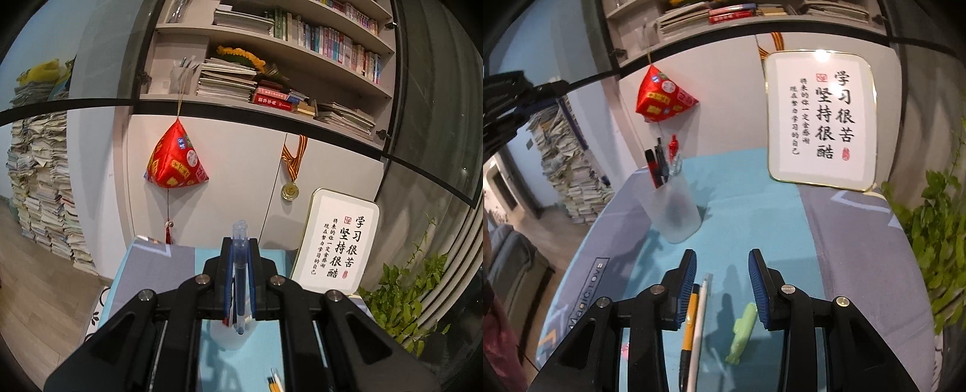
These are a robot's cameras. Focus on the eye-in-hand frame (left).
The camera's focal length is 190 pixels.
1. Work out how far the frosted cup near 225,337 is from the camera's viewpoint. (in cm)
Maybe 21.4 cm.
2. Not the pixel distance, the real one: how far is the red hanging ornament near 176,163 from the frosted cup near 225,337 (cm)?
39.2 cm
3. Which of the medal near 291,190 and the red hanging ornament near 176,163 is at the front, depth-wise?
That would be the red hanging ornament.
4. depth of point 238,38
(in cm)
Close to 46.1 cm.
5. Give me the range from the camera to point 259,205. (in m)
About 0.670 m from the camera.
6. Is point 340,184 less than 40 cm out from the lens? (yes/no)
No
